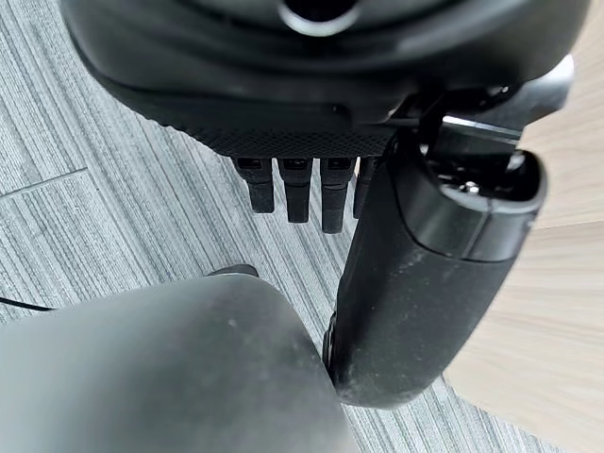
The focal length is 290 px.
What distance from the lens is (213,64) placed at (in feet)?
0.15

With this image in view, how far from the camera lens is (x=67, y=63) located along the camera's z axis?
491 millimetres

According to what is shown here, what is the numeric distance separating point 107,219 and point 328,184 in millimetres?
532

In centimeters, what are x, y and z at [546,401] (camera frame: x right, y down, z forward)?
(36.4, 25.8, 44.4)

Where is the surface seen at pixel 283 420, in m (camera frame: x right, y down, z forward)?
(-0.007, 0.041, 0.063)

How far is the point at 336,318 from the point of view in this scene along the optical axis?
7.9cm

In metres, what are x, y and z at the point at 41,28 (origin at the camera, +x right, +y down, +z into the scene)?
(-0.476, -0.363, 0.481)

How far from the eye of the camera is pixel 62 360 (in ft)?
0.20

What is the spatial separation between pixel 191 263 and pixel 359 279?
0.54 meters

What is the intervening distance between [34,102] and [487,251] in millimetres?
699

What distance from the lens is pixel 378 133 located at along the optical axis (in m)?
0.06

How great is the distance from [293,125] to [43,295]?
64.5 cm

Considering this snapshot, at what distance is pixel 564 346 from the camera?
39.5 centimetres

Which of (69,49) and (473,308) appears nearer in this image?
(473,308)

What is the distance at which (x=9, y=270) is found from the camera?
47.7 cm

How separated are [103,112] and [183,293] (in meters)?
0.59

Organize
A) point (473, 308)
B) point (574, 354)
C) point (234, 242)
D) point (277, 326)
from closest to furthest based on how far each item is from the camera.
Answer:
point (473, 308)
point (277, 326)
point (574, 354)
point (234, 242)

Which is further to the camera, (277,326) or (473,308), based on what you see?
(277,326)

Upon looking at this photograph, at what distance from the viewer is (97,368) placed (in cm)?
5.9

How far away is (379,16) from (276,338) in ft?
0.25

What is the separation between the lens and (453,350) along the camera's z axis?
6.8cm

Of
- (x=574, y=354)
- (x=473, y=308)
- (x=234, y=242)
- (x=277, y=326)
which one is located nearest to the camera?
(x=473, y=308)

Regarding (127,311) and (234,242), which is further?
(234,242)
